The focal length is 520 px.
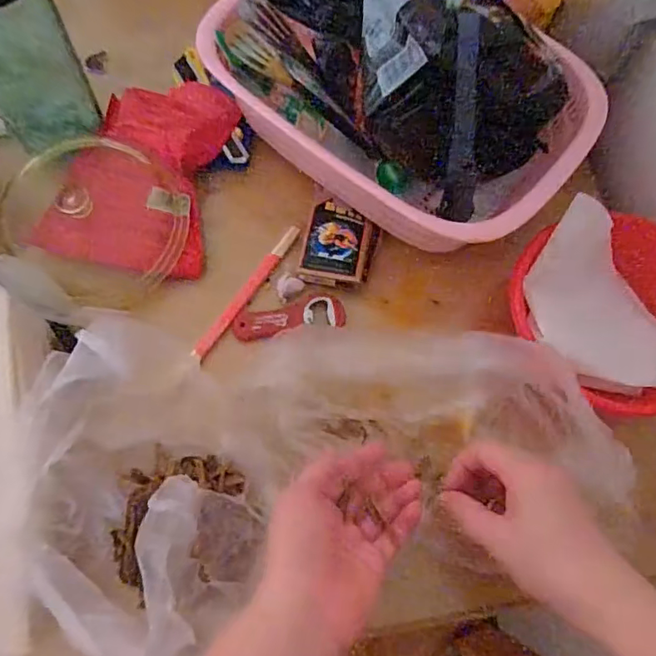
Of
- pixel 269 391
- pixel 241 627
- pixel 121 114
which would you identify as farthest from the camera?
pixel 121 114

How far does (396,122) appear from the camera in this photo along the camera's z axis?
472 millimetres

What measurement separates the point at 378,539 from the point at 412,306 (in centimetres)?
19.6

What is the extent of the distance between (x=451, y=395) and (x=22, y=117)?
1.480 feet

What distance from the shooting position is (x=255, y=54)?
0.465 metres

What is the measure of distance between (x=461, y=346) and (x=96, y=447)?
286 mm

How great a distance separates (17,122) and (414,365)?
1.359ft

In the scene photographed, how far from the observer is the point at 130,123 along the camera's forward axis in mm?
487

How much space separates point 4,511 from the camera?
31.7 centimetres

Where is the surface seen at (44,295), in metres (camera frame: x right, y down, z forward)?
(-0.233, -0.026, 0.428)

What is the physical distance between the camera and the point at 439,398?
0.419 meters

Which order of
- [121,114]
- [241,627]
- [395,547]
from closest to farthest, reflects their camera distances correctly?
[241,627], [395,547], [121,114]

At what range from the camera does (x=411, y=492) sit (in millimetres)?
374

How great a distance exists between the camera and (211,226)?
0.501m

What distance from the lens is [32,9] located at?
0.443 meters

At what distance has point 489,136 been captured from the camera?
444 mm

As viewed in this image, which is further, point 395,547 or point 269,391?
point 269,391

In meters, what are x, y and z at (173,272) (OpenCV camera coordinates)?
(-0.141, -0.050, 0.474)

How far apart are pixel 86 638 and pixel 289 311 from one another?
0.280 meters

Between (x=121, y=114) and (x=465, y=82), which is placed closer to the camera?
(x=465, y=82)

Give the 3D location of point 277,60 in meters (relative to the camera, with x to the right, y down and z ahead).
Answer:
(-0.045, -0.241, 0.469)

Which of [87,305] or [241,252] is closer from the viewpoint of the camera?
[87,305]

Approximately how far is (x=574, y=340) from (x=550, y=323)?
24 mm
